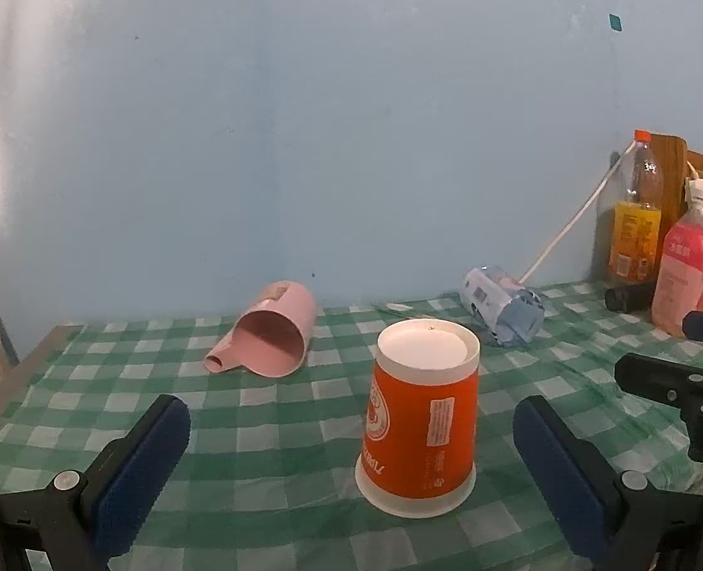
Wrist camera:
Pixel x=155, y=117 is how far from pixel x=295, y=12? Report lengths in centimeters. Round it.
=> I get 22 centimeters.
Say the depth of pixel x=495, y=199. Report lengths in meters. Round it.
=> Estimated at 0.53 meters.
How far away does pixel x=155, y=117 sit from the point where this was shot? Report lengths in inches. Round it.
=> Roughly 17 inches from the viewpoint.
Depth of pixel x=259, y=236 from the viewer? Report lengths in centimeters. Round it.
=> Roughly 50 centimeters.
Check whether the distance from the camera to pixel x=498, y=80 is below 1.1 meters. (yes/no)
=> Yes
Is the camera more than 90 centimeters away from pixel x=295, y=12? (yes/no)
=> No
